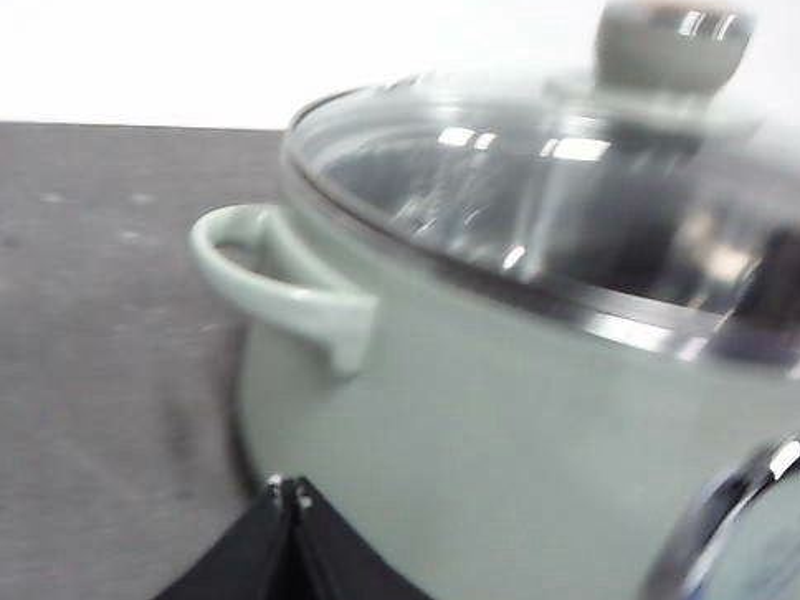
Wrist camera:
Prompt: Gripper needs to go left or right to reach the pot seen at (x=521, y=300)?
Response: right

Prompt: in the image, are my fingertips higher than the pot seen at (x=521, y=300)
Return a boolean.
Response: false

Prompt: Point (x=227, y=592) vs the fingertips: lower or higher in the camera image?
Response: lower

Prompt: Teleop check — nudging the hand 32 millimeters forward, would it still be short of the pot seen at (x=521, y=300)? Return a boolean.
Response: true

